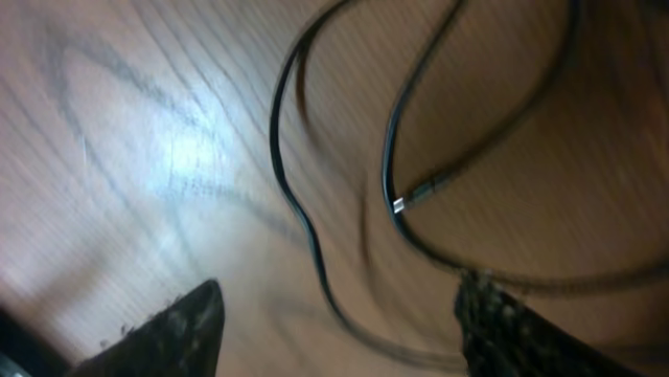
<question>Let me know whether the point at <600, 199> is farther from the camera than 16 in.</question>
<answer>No</answer>
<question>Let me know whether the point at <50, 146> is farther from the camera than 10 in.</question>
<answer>No</answer>
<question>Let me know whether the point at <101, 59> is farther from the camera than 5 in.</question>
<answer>Yes</answer>
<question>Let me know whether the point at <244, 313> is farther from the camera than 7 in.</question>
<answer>Yes</answer>
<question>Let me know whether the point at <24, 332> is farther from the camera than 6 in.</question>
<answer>Yes</answer>
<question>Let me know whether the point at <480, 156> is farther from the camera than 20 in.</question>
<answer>No</answer>
